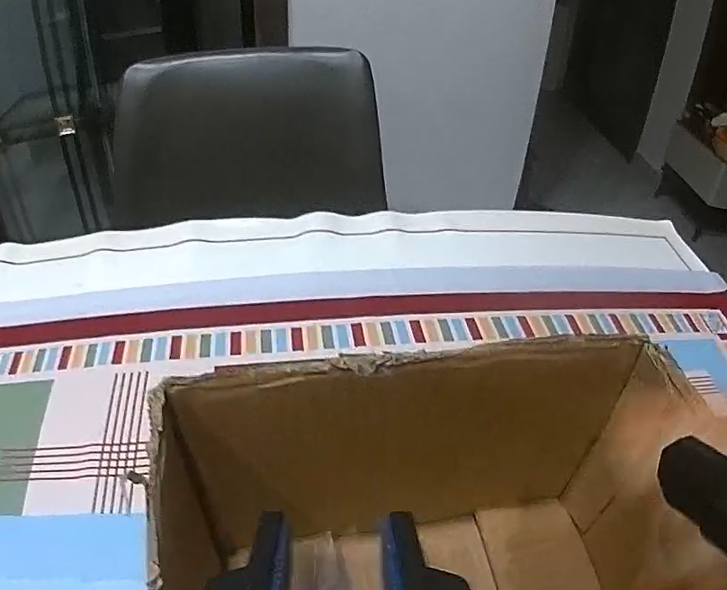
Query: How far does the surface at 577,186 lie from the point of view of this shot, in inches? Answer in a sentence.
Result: Measured from the camera, the surface at 577,186 is 90 inches away.
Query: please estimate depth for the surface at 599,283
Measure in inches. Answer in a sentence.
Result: The range from the camera to the surface at 599,283 is 21 inches.
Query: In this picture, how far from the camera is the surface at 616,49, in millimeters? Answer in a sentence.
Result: The distance between the lens and the surface at 616,49 is 2592 millimeters.
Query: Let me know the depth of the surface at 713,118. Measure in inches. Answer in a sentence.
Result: The surface at 713,118 lies at roughly 74 inches from the camera.
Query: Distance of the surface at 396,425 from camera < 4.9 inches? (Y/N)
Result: N.
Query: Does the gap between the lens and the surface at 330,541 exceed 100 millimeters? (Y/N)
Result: Y.
